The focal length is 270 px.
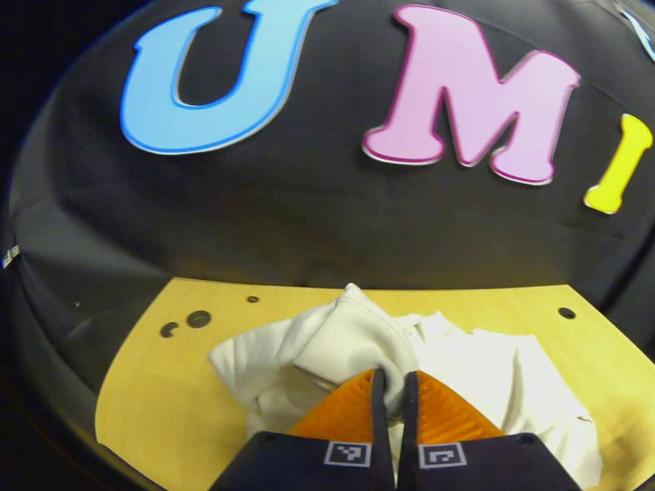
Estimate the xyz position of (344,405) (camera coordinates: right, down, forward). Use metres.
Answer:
(0.003, 0.077, 0.095)

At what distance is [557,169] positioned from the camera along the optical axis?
317 mm

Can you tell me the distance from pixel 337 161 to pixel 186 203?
0.939 ft

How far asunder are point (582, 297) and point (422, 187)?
69.7 centimetres

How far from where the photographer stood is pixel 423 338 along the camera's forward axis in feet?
1.38

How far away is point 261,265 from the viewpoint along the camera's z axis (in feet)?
1.79

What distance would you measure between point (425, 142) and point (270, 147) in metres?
0.22

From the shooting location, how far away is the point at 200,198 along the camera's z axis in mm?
433

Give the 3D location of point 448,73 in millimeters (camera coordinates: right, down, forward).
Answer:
(143, -275, 269)

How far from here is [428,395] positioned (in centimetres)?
9.8

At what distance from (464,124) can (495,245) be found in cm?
27.0

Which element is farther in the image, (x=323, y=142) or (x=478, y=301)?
(x=478, y=301)

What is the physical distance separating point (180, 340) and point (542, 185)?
0.74 metres

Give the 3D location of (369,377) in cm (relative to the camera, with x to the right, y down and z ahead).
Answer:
(1.8, 7.8, 12.3)

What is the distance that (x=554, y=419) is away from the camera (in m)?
0.19

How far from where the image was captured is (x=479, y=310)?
1.593ft

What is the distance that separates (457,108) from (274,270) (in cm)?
47.1

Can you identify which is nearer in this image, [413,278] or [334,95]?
[334,95]

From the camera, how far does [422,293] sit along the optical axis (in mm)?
561

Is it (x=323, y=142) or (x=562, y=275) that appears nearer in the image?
(x=323, y=142)

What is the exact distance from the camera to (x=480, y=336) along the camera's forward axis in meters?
0.40
